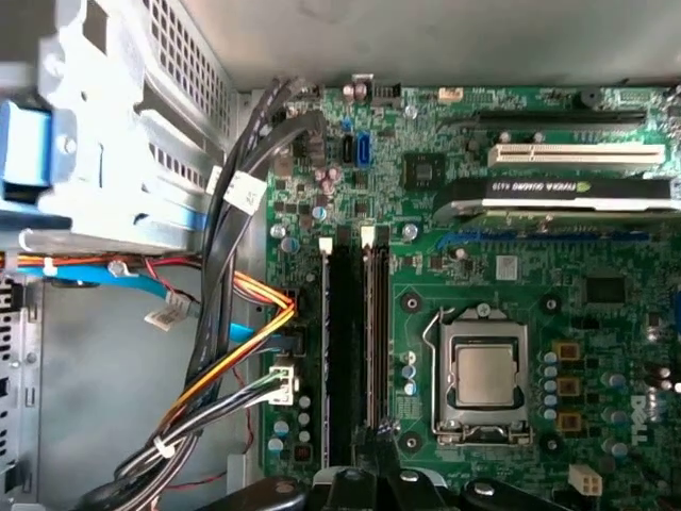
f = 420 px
Query: distance from camera to the motherboard seen at [596, 320]? Round it.
Result: Roughly 22 centimetres.
Query: distance from camera to the thin dark ram stick seen at [341, 352]? Round it.
Result: Roughly 22 centimetres.
Query: distance from camera to the processor socket seen at [484, 373]? Round it.
Result: Roughly 22 centimetres.
Query: distance from camera to the spot at pixel [105, 182]? Round it.
Result: Roughly 12 centimetres.
